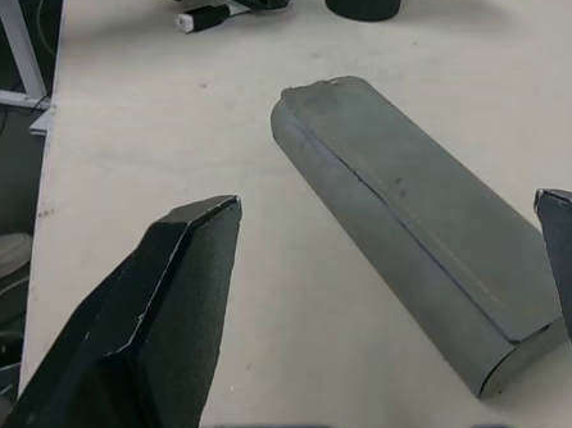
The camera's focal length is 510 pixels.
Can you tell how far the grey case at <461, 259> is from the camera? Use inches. Roughly 6.8 inches.
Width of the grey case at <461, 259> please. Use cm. About 5.7 centimetres.
